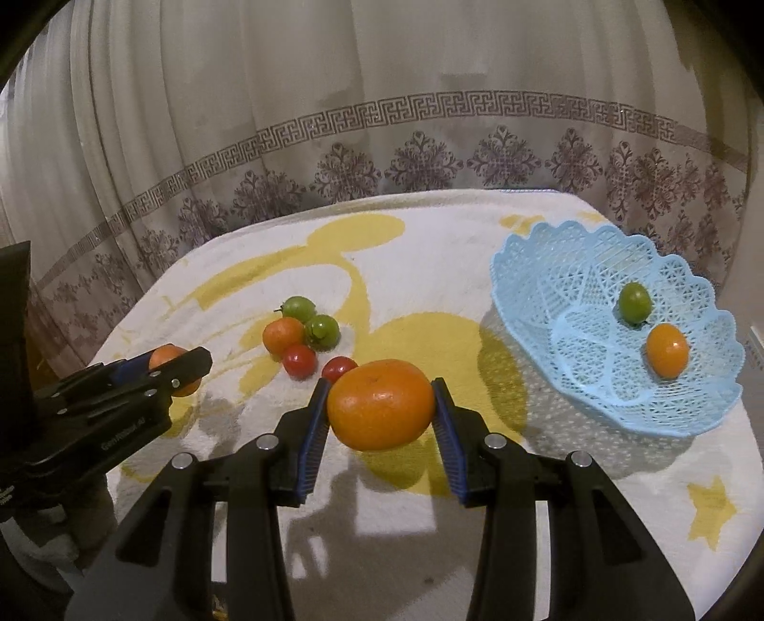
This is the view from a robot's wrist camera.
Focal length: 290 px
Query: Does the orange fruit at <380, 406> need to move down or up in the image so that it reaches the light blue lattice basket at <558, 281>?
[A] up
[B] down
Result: [A] up
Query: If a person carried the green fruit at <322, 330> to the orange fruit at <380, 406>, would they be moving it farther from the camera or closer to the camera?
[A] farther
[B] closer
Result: [B] closer
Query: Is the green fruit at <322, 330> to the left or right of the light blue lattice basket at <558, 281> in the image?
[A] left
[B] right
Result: [A] left
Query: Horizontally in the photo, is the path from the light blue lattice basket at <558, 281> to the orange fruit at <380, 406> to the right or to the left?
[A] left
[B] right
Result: [A] left
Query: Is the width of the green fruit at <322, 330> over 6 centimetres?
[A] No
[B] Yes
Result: [A] No
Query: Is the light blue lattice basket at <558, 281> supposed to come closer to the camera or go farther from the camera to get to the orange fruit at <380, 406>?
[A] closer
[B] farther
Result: [A] closer
